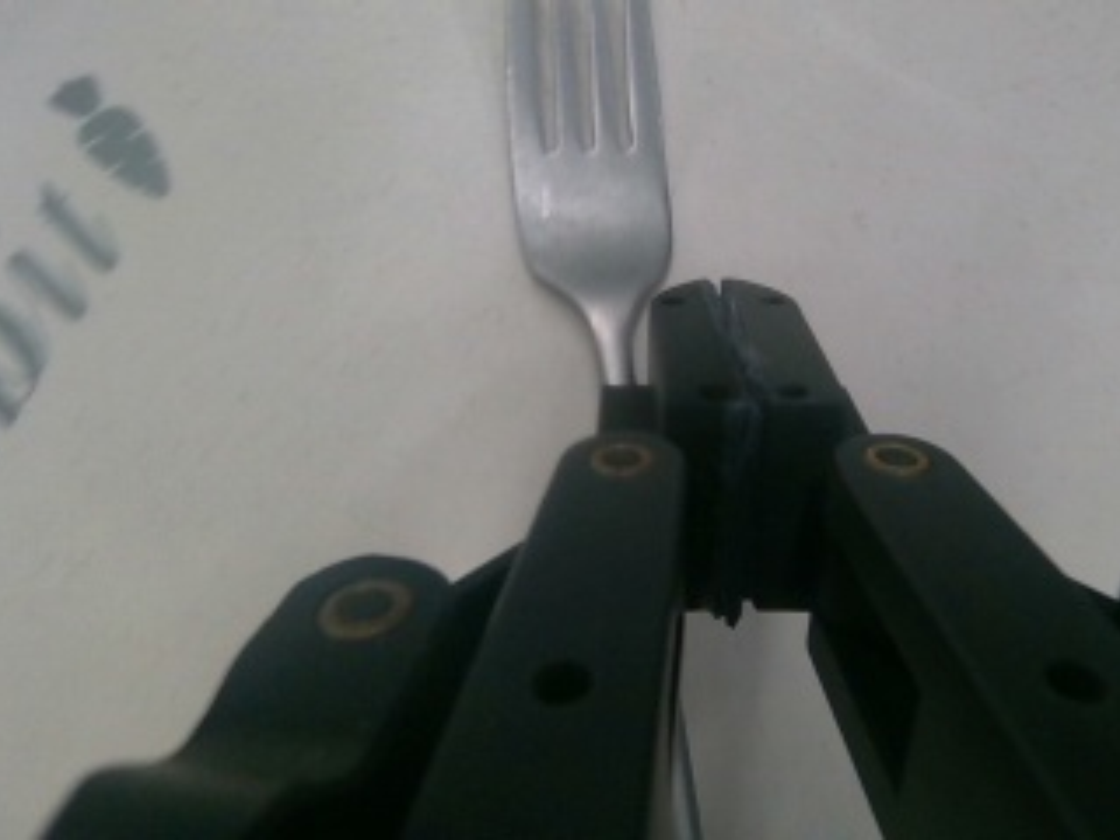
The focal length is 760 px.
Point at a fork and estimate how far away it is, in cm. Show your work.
Location: (593, 187)
Opposite edges: (516, 197), (666, 187)
Span in the image = sqrt((666 - 516)^2 + (197 - 187)^2) = 150 px
Physical span: about 2.3 cm
Distance from the camera = focal length * physical span / span in the image = 760 * 2.3 / 150 = 11.7 cm
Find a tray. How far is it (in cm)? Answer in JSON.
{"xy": [1058, 225], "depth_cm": 12.9}
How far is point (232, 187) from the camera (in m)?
0.107
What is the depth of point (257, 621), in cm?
10.3
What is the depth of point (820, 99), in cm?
12.3
